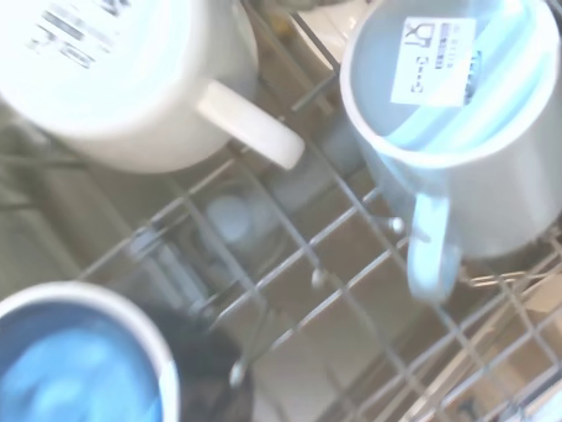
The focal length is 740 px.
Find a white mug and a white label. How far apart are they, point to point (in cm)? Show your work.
White mug: pixel (457, 95), depth: about 26.3 cm
White label: pixel (435, 52), depth: about 26.7 cm
Offset in the image plane: about 1.8 cm
Depth offset = 26.7 - 26.3 = 0.4 cm
Total distance = sqrt(offset in the image plane^2 + depth offset^2) = sqrt(1.8^2 + 0.4^2) = 1.8 cm
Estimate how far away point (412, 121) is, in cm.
26.5
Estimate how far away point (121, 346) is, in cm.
27.1
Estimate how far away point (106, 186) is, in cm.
39.8
